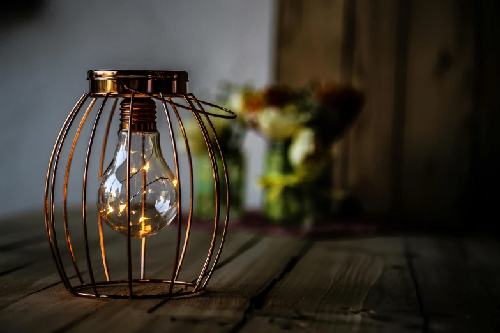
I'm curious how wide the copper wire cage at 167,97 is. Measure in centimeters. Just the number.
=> 13.9
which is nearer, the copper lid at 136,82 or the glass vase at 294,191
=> copper lid
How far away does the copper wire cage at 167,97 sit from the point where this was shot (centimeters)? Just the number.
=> 71.6
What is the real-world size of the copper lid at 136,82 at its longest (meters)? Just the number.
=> 0.075
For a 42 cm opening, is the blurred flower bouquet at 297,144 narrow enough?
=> yes
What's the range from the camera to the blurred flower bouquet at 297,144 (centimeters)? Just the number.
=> 114.9
